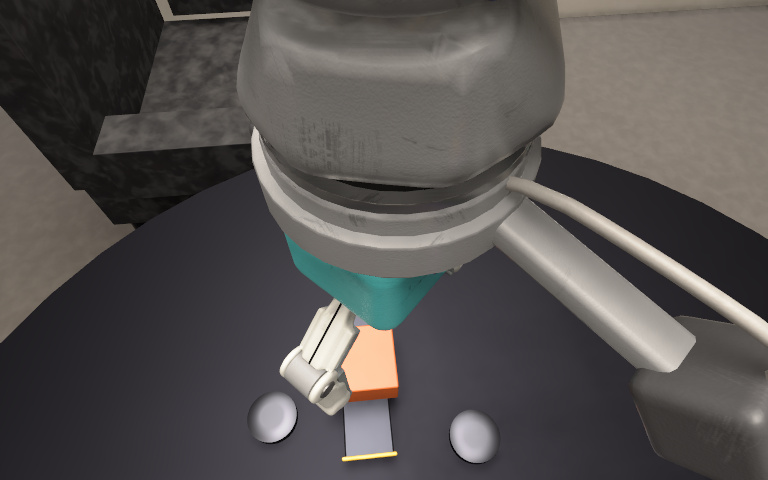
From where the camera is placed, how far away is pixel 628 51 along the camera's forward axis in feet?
6.815

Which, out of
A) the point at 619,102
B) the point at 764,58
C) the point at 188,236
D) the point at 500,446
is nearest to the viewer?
the point at 500,446

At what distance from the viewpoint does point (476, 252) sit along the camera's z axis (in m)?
0.105

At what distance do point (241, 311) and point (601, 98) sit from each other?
1829 millimetres

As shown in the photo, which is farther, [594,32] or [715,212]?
[594,32]

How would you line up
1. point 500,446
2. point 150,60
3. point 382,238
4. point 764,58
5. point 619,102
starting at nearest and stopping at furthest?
point 382,238 → point 500,446 → point 150,60 → point 619,102 → point 764,58

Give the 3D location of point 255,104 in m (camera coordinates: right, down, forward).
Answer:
(-0.020, -0.022, 0.075)

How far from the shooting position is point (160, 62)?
4.014ft

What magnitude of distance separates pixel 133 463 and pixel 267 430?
0.140 meters

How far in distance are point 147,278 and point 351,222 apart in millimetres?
588

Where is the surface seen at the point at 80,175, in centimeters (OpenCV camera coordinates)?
(-62.4, -13.3, 96.6)

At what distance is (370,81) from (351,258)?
0.151 ft

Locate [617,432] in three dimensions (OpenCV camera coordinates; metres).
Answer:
(0.247, 0.203, 0.496)

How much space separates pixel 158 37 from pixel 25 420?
1.091 m

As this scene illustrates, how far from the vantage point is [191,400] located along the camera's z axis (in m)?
0.516

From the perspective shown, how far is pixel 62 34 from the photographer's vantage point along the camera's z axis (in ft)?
2.751

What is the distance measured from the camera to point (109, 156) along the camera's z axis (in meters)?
0.836

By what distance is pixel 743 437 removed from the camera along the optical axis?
0.081 m

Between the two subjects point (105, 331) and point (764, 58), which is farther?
point (764, 58)

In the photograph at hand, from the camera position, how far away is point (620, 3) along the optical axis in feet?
7.161

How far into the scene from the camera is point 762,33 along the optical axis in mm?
2145

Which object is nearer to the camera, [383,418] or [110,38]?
[383,418]

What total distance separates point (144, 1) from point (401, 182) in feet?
4.637
